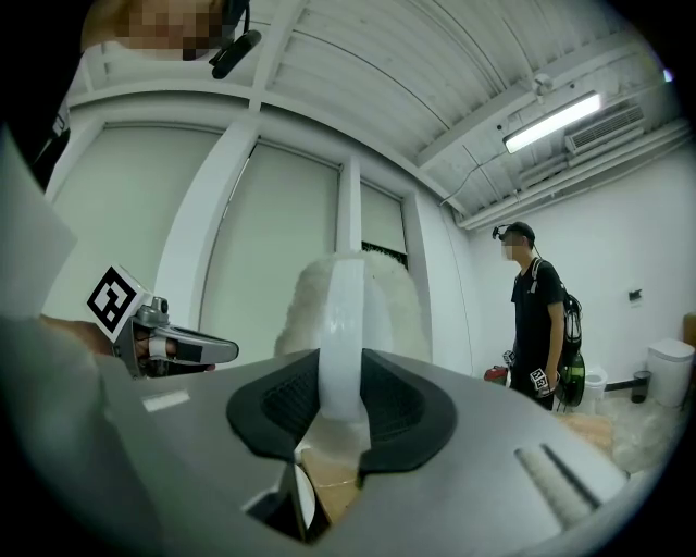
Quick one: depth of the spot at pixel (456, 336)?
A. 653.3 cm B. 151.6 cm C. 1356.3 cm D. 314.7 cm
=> B.
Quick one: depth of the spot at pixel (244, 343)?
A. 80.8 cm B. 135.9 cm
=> A.
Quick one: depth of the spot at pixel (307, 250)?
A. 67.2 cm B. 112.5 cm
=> B.
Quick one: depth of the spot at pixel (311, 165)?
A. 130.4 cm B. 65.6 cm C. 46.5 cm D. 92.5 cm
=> A.
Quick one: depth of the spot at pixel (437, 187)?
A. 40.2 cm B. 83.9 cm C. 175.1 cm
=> C.
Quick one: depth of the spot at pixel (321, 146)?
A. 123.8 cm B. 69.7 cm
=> A.
